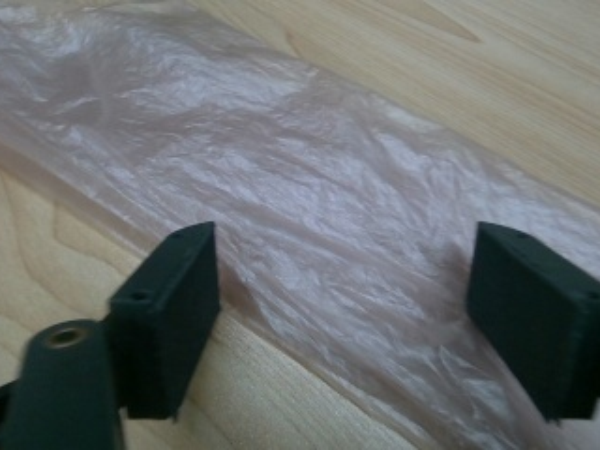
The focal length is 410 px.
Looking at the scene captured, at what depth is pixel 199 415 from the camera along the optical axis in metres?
0.096

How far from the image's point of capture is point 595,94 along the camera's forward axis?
0.464ft

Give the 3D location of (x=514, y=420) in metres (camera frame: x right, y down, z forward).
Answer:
(0.050, 0.045, 0.092)

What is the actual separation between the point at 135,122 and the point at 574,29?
0.173m

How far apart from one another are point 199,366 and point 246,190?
2.05 inches

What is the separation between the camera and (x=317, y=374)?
98 mm

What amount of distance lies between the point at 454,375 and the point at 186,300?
6.6 centimetres

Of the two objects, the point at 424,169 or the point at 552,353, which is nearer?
the point at 552,353

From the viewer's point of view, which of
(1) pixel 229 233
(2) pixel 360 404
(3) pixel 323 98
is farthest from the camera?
(3) pixel 323 98

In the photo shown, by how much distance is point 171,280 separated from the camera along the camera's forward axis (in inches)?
2.76

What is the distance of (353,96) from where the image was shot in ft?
0.471

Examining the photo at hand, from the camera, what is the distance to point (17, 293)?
0.111 m

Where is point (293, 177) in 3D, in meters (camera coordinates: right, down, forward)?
(-0.002, -0.015, 0.127)

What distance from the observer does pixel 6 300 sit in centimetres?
11.0

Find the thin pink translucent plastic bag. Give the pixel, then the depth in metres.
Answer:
(317, 216), 0.120 metres

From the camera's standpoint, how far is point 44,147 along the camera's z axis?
0.136 metres

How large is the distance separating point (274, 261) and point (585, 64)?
0.457 ft

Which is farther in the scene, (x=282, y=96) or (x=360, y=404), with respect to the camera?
(x=282, y=96)
